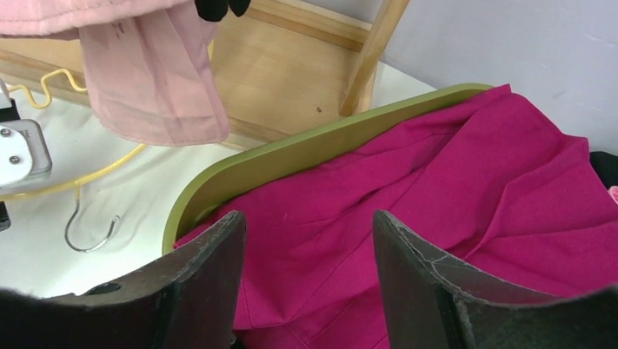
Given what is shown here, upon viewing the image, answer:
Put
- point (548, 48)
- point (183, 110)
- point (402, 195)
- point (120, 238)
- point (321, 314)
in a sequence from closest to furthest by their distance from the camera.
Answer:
1. point (183, 110)
2. point (321, 314)
3. point (402, 195)
4. point (120, 238)
5. point (548, 48)

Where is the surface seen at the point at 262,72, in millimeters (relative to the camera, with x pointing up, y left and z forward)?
(145, 65, 536)

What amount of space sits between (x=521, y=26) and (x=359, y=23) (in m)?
0.21

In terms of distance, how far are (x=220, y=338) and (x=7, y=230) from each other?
16.31 inches

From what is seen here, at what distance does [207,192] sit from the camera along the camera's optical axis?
0.976 ft

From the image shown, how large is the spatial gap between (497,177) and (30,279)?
480 mm

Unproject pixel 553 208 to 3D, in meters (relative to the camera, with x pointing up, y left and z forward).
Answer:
(-0.032, -0.229, 0.348)

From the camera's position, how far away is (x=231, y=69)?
527 millimetres

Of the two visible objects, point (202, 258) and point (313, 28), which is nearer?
point (202, 258)

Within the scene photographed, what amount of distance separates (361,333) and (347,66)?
1.305 feet

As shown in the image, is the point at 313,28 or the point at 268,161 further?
the point at 313,28

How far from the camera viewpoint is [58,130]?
1.485ft

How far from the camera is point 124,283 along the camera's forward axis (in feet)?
0.26

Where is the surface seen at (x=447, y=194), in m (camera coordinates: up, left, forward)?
(-0.019, -0.133, 0.361)

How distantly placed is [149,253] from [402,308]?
378 millimetres

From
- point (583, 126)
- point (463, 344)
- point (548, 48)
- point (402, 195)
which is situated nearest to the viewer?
point (463, 344)

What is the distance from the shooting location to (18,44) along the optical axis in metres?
0.48

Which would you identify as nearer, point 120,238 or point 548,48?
point 120,238

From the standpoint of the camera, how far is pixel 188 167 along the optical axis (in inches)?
18.32

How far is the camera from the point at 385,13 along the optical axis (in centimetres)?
36.9

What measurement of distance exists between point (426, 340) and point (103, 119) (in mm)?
229

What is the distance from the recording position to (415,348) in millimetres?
90

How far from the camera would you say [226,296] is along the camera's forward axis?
4.48 inches
